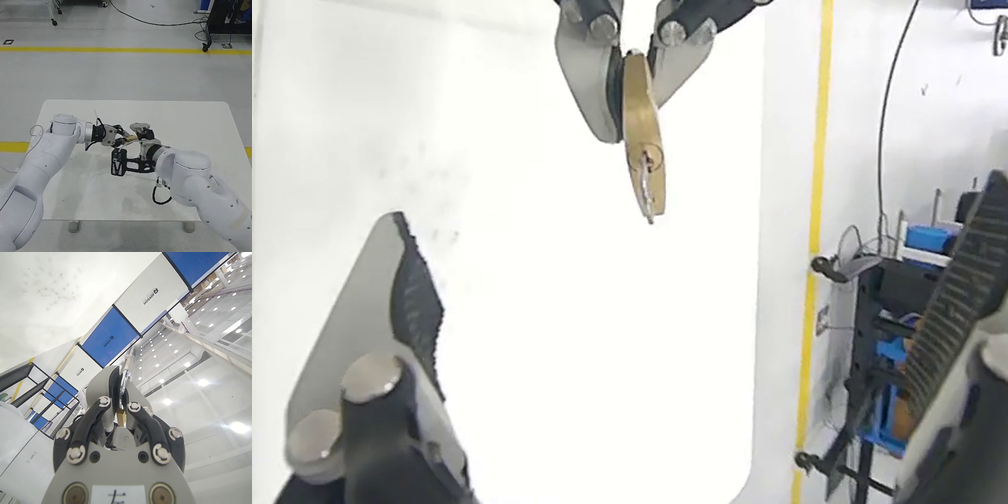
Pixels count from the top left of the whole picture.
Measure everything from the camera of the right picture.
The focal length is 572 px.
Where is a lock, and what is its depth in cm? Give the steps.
Position in the image: (642, 134)
Opposite edges: (630, 54), (653, 219)
Size in pixels = √((653 − 630)² + (219 − 54)²) = 167 px
Actual size ≈ 5.6 cm
Distance from the camera = focal length × actual size / size in pixels = 572 × 5.6 / 167 = 19.2 cm
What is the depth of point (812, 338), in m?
2.647
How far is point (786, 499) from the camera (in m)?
2.704
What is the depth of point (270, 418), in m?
0.284
